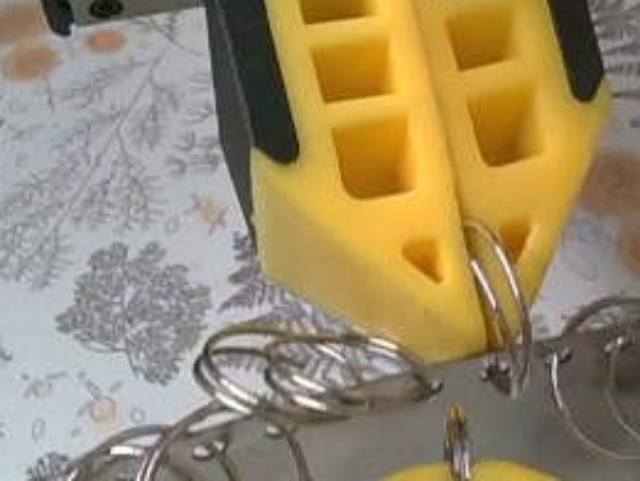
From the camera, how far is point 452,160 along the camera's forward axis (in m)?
0.13

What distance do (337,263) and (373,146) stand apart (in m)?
0.02

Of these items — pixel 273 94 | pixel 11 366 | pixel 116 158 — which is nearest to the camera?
pixel 273 94

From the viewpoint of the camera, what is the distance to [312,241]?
12.8 cm

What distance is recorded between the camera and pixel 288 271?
14.0 cm

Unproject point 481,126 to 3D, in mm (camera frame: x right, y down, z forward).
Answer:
(23, -16, 131)

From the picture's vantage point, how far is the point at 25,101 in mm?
489

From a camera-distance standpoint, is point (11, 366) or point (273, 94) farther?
point (11, 366)

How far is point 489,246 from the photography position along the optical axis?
12.6 centimetres

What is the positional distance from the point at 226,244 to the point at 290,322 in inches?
2.02

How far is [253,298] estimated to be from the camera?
38.9 centimetres

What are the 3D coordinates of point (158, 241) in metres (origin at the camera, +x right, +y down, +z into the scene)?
(-0.066, 0.000, 0.415)

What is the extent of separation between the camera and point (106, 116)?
0.47 m

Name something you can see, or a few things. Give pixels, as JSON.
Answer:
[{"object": "metal strip", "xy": [619, 388]}]

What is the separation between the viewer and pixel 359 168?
0.13 meters

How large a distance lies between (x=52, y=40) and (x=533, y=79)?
0.44 m

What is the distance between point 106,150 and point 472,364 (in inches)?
13.83
